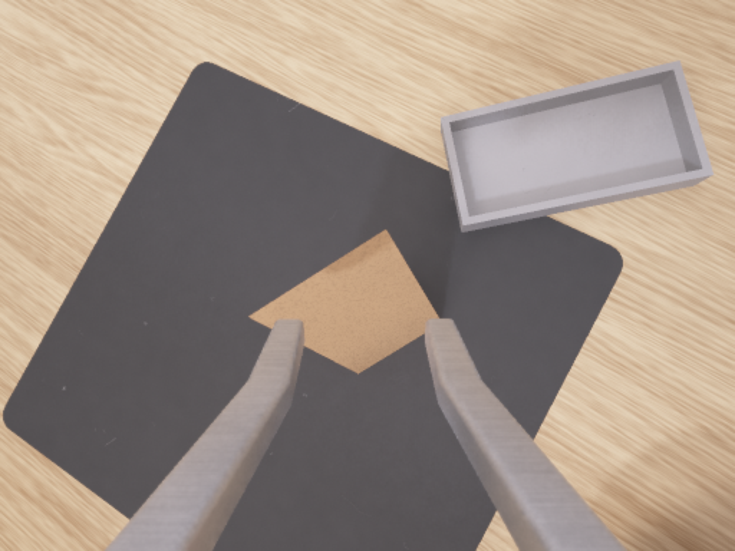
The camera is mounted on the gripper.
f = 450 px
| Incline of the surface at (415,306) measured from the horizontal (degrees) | 73 |
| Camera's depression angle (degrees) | 78 |
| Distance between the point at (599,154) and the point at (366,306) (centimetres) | 16.4 |
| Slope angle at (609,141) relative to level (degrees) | 0 |
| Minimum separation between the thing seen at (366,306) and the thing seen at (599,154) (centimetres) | 3.8 |
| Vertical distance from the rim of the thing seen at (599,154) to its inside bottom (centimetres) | 1.4 |
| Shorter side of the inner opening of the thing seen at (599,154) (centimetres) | 5.6 |
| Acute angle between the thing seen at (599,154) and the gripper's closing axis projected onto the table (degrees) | 10 |
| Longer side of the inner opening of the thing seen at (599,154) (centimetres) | 11.9 |
